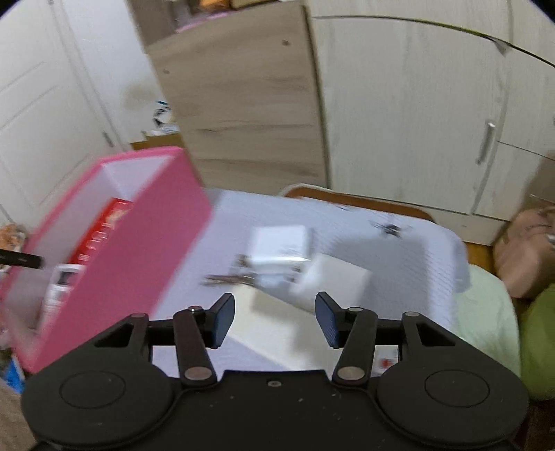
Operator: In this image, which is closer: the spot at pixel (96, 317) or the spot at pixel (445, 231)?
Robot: spot at pixel (96, 317)
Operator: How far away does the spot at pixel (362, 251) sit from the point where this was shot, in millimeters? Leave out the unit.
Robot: 260
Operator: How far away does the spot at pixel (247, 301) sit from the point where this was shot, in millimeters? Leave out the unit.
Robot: 224
